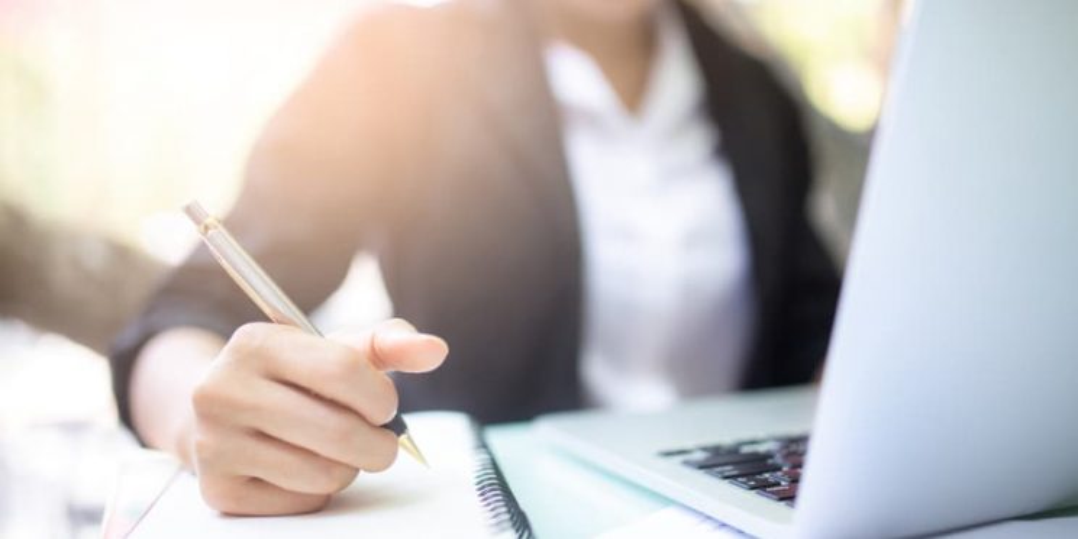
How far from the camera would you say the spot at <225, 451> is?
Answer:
44.5 cm or so.
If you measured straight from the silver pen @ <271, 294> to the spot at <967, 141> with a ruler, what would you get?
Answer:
They're about 25.0 cm apart.
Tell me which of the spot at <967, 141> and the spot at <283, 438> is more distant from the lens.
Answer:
I'd go with the spot at <283, 438>.
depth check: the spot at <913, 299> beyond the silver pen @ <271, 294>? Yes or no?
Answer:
No
